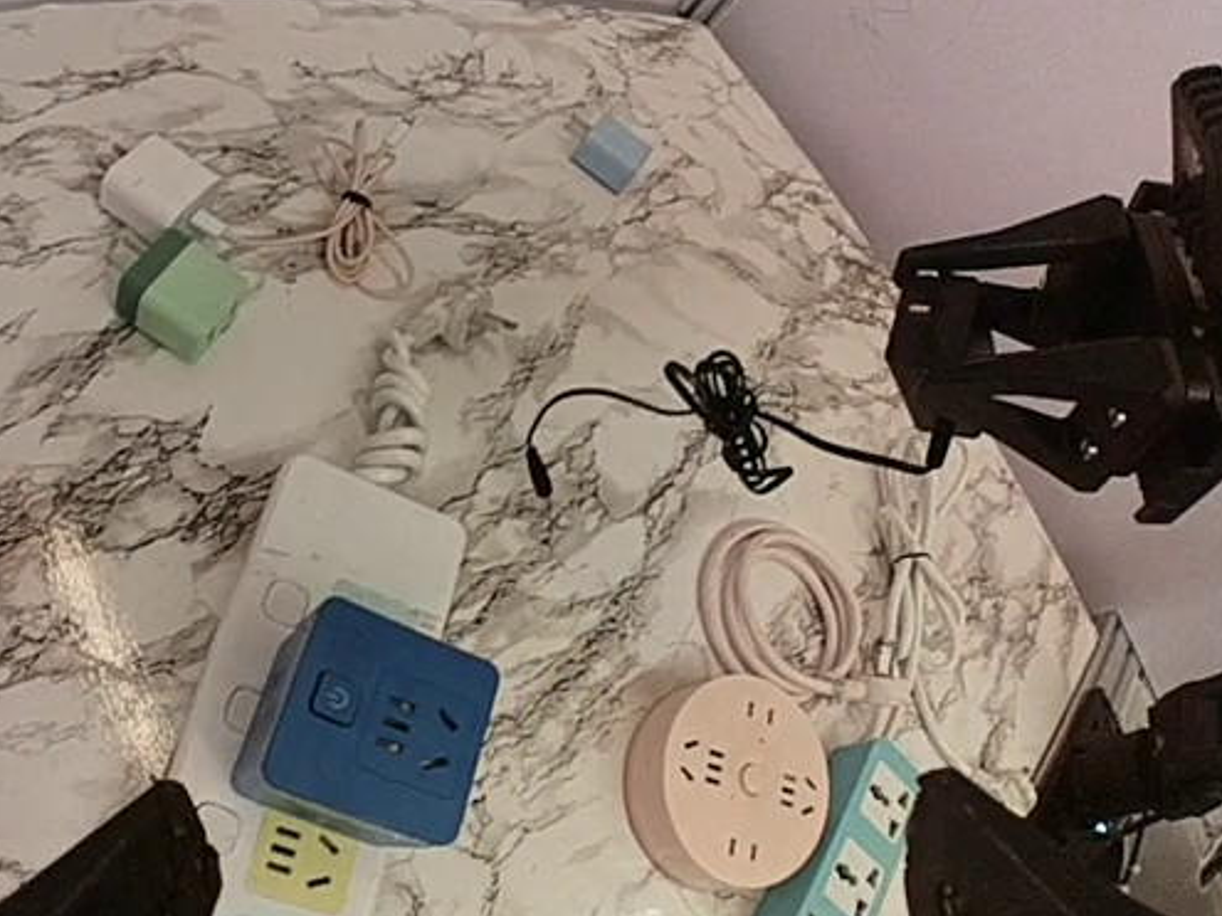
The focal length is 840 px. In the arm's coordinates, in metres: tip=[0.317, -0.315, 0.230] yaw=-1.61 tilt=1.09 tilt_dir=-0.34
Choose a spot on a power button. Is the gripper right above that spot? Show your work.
Power button: at (332, 704)
Going straight down, the gripper lands at: (262, 852)
Gap right in the image ≈ 0.003 m
Gap up in the image ≈ 0.042 m
Image right, in the arm's axes = (cos(yaw), sin(yaw)) = (cos(-1.61), sin(-1.61)) = (-0.039, -0.999)
Image up, in the arm's axes = (-sin(yaw), cos(yaw)) = (0.999, -0.039)
Move = gap right × image right + gap up × image up = 0.003 × (-0.039, -0.999) + 0.042 × (0.999, -0.039) = (0.042, -0.005) m
New position = tip + move = (0.317, -0.315) + (0.042, -0.005) = (0.359, -0.320) m
Length of the move = √(0.042² + (-0.005)²) = 0.042 m
Lined up (within 0.02 m)? 0.042 ≥ 0.02, so no
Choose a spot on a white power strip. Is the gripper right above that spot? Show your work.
White power strip: at (299, 885)
Going straight down, the gripper lands at: (262, 852)
Gap right in the image ≈ 0.013 m
Gap up in the image ≈ -0.009 m
Image right, in the arm's axes = (cos(yaw), sin(yaw)) = (cos(-1.61), sin(-1.61)) = (-0.039, -0.999)
Image up, in the arm's axes = (-sin(yaw), cos(yaw)) = (0.999, -0.039)
Move = gap right × image right + gap up × image up = 0.013 × (-0.039, -0.999) + (-0.009) × (0.999, -0.039) = (-0.009, -0.013) m
New position = tip + move = (0.317, -0.315) + (-0.009, -0.013) = (0.308, -0.328) m
Length of the move = √((-0.009)² + (-0.013)²) = 0.016 m
Lined up (within 0.02 m)? 0.016 < 0.02, so yes
